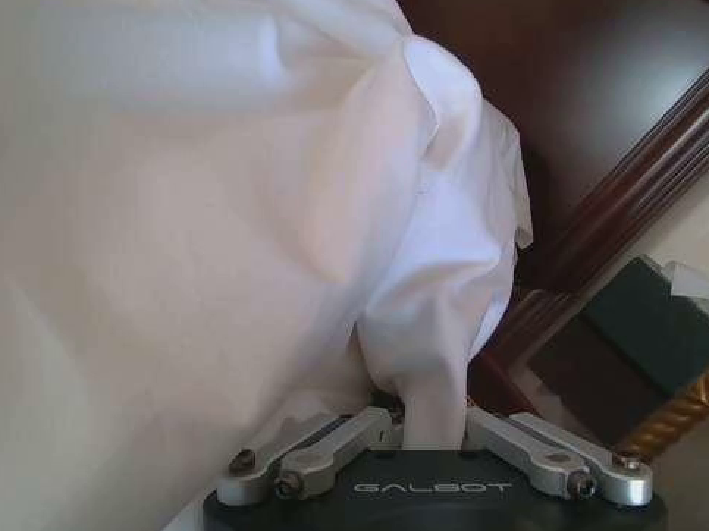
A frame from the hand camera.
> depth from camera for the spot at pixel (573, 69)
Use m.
0.48 meters
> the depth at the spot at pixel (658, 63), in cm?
45 centimeters
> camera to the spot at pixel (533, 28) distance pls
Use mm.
490 millimeters
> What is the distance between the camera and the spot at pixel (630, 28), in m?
0.46 meters
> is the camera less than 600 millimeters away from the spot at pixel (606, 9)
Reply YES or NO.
YES
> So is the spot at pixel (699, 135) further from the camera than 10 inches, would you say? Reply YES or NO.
YES
